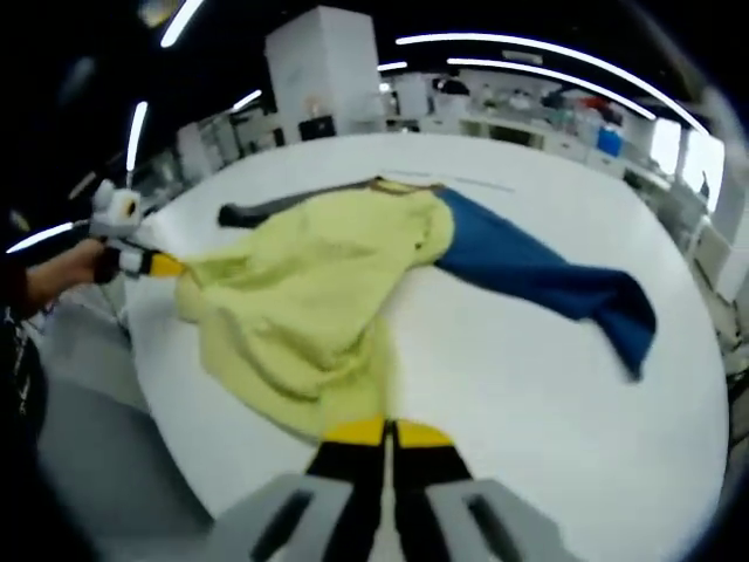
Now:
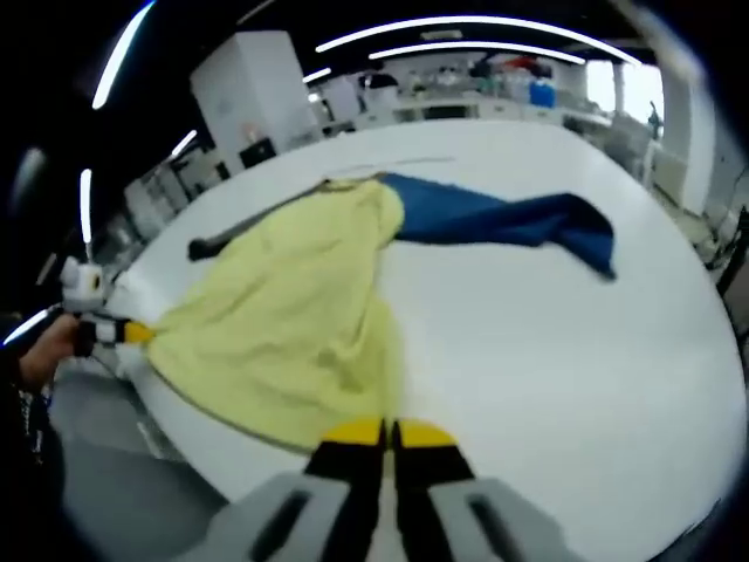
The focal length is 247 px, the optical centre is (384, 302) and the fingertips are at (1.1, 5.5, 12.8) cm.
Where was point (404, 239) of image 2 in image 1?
[442, 267]
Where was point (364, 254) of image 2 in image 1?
[395, 269]
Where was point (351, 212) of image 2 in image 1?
[397, 220]
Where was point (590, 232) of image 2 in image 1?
[633, 322]
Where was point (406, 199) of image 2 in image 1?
[458, 224]
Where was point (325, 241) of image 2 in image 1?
[361, 243]
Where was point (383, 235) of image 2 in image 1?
[421, 256]
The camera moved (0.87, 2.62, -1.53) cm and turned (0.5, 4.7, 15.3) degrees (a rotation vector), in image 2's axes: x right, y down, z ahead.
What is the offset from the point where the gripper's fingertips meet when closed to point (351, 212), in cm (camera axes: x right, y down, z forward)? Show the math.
Match in image 1: (397, 220)
Lens distortion: too large to triangulate
Estimated depth ≈ 29.0 cm
Right of the camera ≈ -4.0 cm
Down from the camera ≈ -11.2 cm
From the fingertips = (right, down, depth) - fingertips = (-4.0, -11.2, 29.0) - (1.1, 5.5, 12.8) = (-5.1, -16.7, 16.2) cm
Between the fingers? no
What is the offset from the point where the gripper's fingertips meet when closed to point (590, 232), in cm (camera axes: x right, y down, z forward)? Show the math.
Match in image 1: (633, 322)
Lens distortion: too large to triangulate
Estimated depth ≈ 17.9 cm
Right of the camera ≈ 21.2 cm
Down from the camera ≈ -7.2 cm
From the fingertips = (right, down, depth) - fingertips = (21.2, -7.2, 17.9) - (1.1, 5.5, 12.8) = (20.1, -12.7, 5.1) cm
Between the fingers? no
